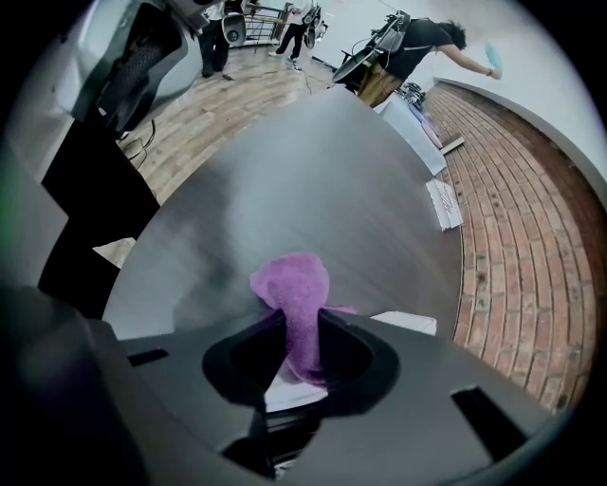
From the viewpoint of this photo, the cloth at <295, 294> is 10 centimetres away.
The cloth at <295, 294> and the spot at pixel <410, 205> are 36 centimetres apart.
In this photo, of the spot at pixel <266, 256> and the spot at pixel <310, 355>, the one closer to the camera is the spot at pixel <310, 355>.
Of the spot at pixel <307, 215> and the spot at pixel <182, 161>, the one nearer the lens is the spot at pixel <307, 215>.
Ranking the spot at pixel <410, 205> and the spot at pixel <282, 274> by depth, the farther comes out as the spot at pixel <410, 205>.
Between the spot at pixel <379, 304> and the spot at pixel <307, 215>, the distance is 18 centimetres.
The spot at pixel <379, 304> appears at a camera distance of 20 centimetres.
